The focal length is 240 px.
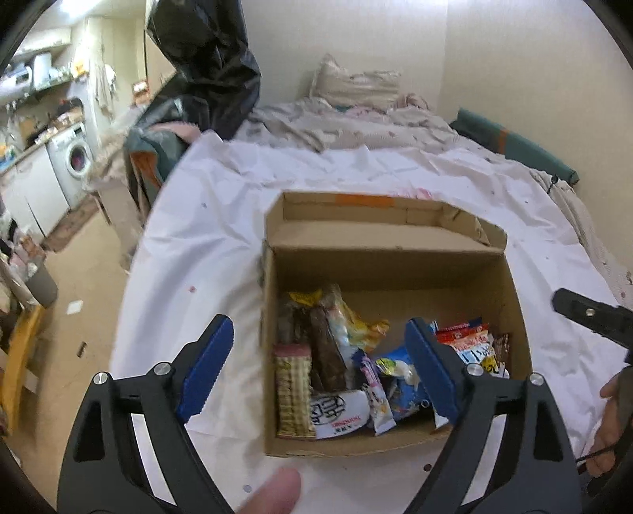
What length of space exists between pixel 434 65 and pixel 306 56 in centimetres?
90.8

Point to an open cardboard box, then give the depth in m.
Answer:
(396, 269), 0.262 m

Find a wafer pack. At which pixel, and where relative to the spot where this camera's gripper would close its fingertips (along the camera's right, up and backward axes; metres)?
(293, 392), offset (-0.022, -0.089, -0.062)

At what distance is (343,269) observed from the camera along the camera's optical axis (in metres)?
0.256

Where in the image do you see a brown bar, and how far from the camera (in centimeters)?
[326, 356], 20.9 centimeters

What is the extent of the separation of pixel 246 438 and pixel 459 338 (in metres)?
0.247

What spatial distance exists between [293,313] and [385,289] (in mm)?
135

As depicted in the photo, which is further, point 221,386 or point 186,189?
point 186,189

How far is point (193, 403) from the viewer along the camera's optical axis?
0.210 feet

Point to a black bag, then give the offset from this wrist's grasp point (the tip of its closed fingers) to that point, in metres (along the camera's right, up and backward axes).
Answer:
(214, 67), offset (-0.378, 0.714, -0.507)

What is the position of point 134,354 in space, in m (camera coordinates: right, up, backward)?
(-0.245, -0.134, -0.237)

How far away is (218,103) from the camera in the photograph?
1.916 ft

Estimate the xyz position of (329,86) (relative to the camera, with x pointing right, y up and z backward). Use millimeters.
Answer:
(69, 990, -1202)

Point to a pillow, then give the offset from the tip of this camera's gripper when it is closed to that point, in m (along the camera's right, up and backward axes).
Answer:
(356, 85), offset (0.235, 1.048, -1.074)

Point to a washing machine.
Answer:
(75,158)

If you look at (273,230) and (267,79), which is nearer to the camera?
(273,230)

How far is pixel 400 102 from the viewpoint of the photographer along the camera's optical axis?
1.269 meters

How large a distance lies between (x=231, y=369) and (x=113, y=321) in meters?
0.971

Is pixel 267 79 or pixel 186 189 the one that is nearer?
pixel 186 189

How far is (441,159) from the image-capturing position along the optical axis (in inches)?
27.95

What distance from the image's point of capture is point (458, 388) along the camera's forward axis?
0.061 metres

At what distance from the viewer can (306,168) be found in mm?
687

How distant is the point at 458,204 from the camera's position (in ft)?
1.740
